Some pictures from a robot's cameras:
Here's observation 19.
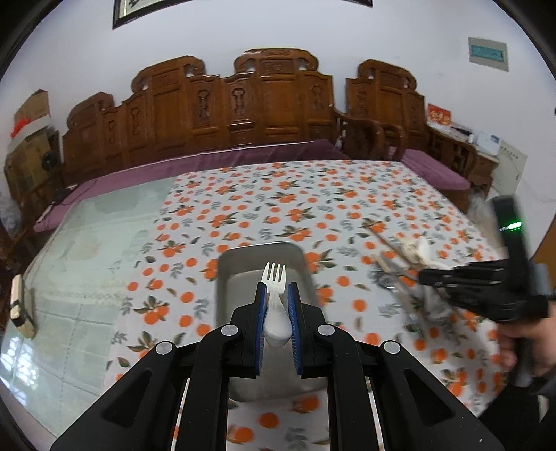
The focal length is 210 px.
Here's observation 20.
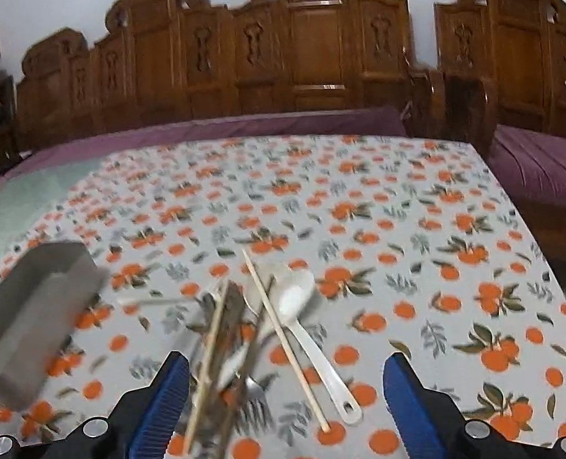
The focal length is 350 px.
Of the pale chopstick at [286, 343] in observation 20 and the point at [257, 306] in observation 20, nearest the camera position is the pale chopstick at [286, 343] in observation 20.
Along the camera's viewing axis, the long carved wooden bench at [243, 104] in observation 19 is 111 cm out.
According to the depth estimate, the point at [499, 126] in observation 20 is 108 cm from the camera.
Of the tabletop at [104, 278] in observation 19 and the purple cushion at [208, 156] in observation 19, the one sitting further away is the purple cushion.
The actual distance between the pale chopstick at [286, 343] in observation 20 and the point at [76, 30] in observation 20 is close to 192 cm.
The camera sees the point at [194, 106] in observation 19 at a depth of 107 cm.
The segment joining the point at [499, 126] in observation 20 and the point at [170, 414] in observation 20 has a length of 137 cm.
